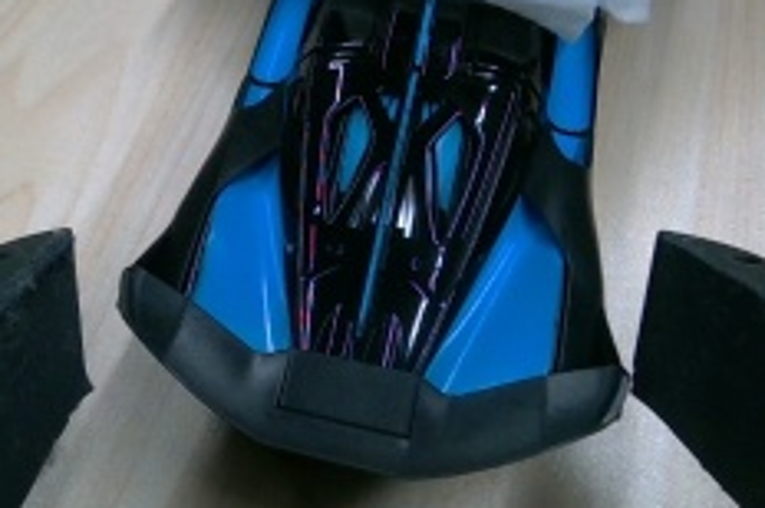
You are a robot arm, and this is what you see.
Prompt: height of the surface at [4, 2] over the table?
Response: 0.0 cm.

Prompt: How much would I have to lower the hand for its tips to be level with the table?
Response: 2.1 cm.

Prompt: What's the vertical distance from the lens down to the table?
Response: 12.3 cm.

